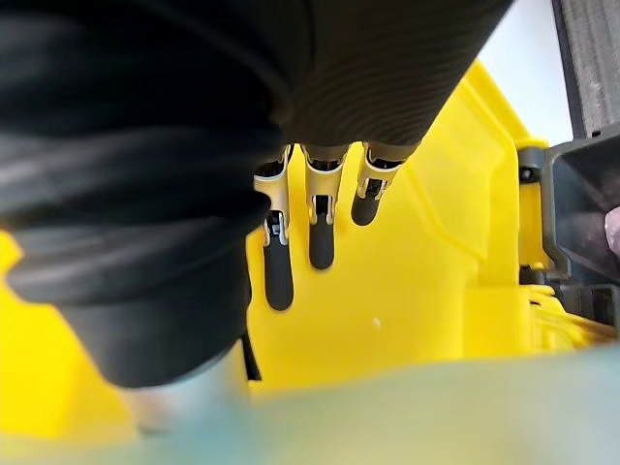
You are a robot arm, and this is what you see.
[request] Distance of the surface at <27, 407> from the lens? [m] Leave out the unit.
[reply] 0.105
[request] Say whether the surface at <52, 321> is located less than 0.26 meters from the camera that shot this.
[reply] Yes
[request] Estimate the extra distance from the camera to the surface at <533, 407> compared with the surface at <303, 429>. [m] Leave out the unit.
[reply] 0.024
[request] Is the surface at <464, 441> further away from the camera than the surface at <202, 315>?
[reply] Yes
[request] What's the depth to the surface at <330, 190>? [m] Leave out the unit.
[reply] 0.138
